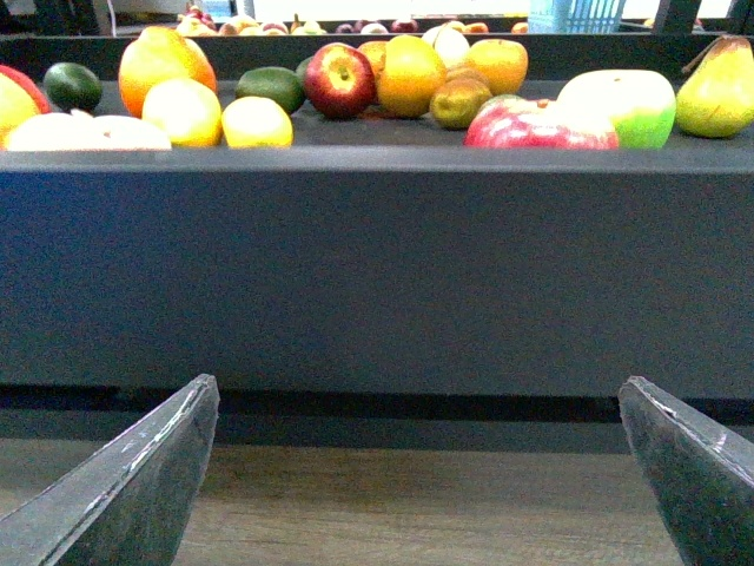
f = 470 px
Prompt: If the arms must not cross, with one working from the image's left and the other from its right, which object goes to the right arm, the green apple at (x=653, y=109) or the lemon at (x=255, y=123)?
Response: The green apple

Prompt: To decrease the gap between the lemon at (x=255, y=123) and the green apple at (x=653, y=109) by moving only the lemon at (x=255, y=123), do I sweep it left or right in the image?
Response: Right

